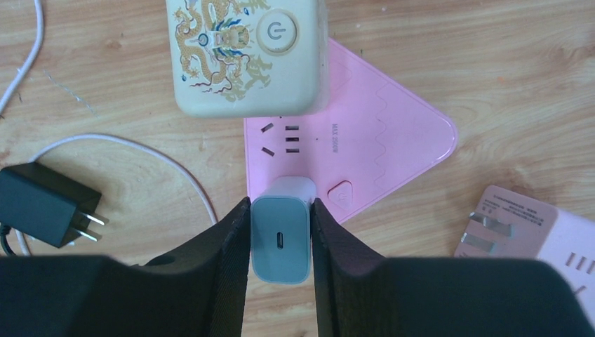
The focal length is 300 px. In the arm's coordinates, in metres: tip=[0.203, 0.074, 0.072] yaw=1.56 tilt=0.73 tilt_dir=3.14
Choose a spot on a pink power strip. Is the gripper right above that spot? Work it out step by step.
Pink power strip: at (364, 145)
Going straight down, the gripper lands at: (282, 206)
Offset right in the picture ≈ 0.047 m
Offset up in the picture ≈ 0.028 m
Picture right, in the arm's axes = (cos(yaw), sin(yaw)) = (cos(1.56), sin(1.56)) = (0.011, 1.000)
Picture up, in the arm's axes = (-sin(yaw), cos(yaw)) = (-1.000, 0.011)
Move = offset right × picture right + offset up × picture up = 0.047 × (0.011, 1.000) + 0.028 × (-1.000, 0.011) = (-0.027, 0.047) m
New position = tip + move = (0.203, 0.074) + (-0.027, 0.047) = (0.176, 0.121) m
Length of the move = √((-0.027)² + 0.047²) = 0.054 m
Lined up (within 0.02 m)? 0.054 ≥ 0.02, so no
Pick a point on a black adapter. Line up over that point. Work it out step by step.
Black adapter: at (48, 203)
Going straight down, the gripper lands at: (282, 206)
Offset right in the picture ≈ -0.144 m
Offset up in the picture ≈ -0.009 m
Picture right, in the arm's axes = (cos(yaw), sin(yaw)) = (cos(1.56), sin(1.56)) = (0.011, 1.000)
Picture up, in the arm's axes = (-sin(yaw), cos(yaw)) = (-1.000, 0.011)
Move = offset right × picture right + offset up × picture up = -0.144 × (0.011, 1.000) + (-0.009) × (-1.000, 0.011) = (0.007, -0.144) m
New position = tip + move = (0.203, 0.074) + (0.007, -0.144) = (0.210, -0.070) m
Length of the move = √(0.007² + (-0.144)²) = 0.144 m
Lined up already (within 0.02 m)? 0.144 ≥ 0.02, so no
